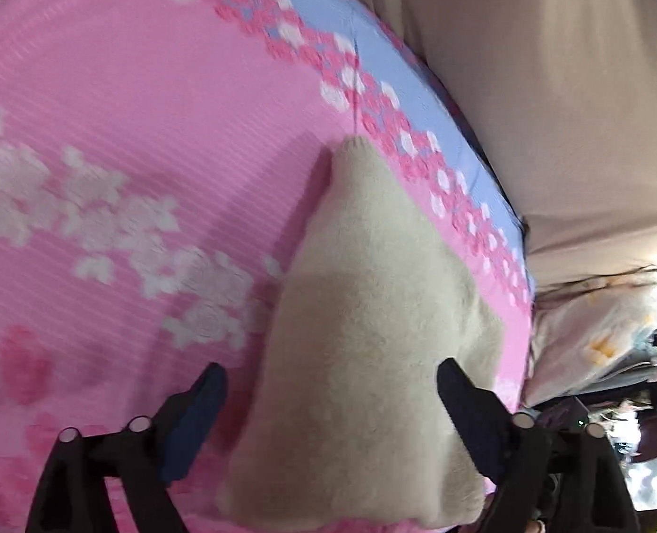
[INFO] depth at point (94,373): 3.8 inches.
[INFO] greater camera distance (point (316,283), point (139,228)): Point (316,283).
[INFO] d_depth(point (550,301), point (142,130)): 22.5 inches.
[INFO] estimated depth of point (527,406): 25.6 inches.
